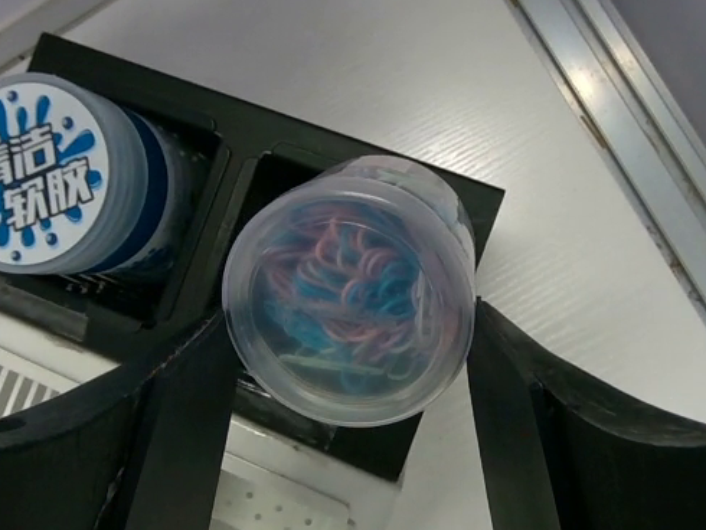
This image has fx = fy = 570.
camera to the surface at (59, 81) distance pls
17.8 centimetres

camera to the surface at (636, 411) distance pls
7.9 centimetres

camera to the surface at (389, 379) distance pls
14.0 centimetres

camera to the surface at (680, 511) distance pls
5.2 centimetres

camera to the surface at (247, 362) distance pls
14.4 centimetres

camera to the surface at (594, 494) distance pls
6.4 centimetres

